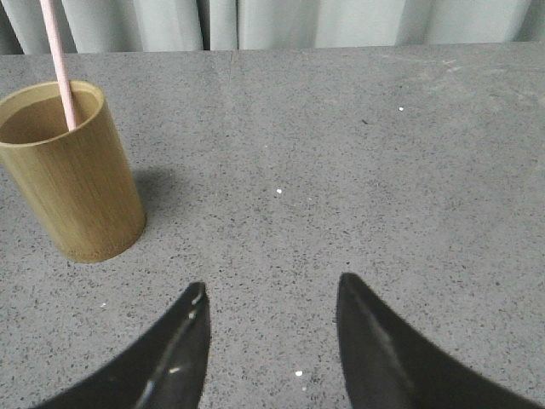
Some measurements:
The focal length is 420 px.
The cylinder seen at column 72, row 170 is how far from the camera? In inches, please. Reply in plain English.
The camera's distance to the cylinder seen at column 72, row 170 comes out to 11.3 inches.

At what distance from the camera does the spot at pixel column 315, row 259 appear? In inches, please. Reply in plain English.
In this image, the depth of the spot at pixel column 315, row 259 is roughly 14.0 inches.

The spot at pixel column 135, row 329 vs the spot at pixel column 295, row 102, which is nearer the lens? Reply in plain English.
Depth-wise, of the spot at pixel column 135, row 329 and the spot at pixel column 295, row 102, the nearer is the spot at pixel column 135, row 329.

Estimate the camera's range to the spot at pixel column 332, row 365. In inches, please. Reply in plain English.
Looking through the camera, the spot at pixel column 332, row 365 is about 11.5 inches away.

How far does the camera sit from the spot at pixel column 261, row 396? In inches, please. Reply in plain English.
The depth of the spot at pixel column 261, row 396 is 11.0 inches.

